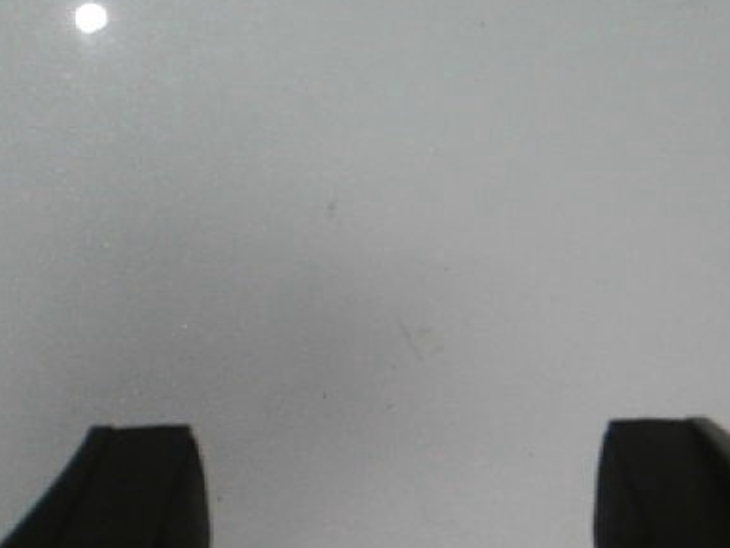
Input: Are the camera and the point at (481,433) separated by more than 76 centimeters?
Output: no
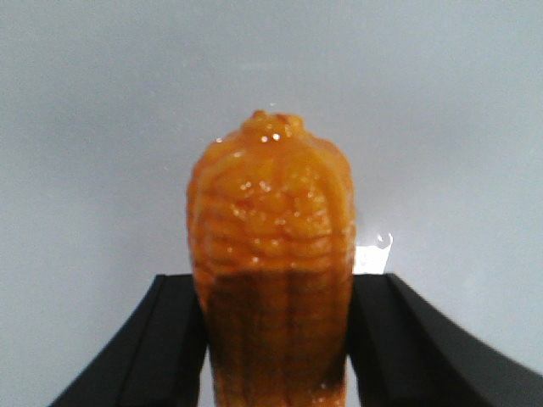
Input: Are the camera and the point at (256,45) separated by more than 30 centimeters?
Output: no
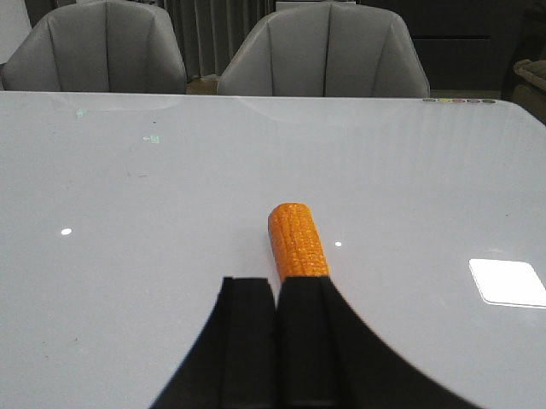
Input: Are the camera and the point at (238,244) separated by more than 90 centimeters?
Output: no
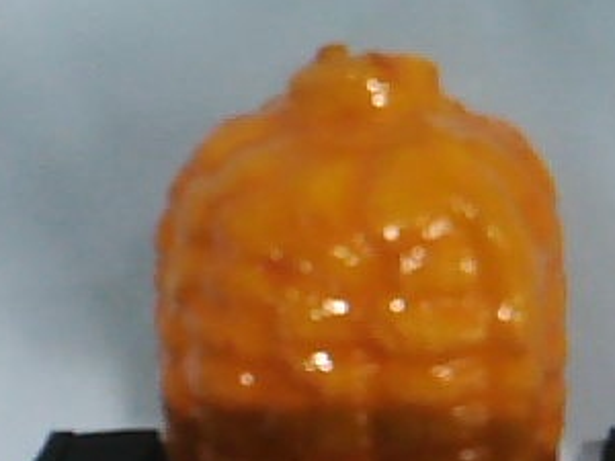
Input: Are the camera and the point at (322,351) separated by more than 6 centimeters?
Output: yes
